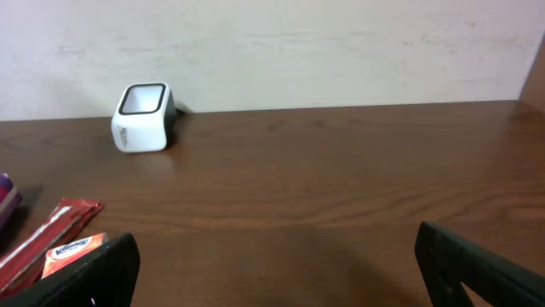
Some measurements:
To keep clear of the long reddish-brown foil bar wrapper seen at (21, 263), should the operator jog the gripper to the right or left, as seen in the camera image?
Answer:
right
In a horizontally flipped print of this photo, which half, left or right, should you tell a friend to check for the long reddish-brown foil bar wrapper seen at (21, 263)?
Answer:
right
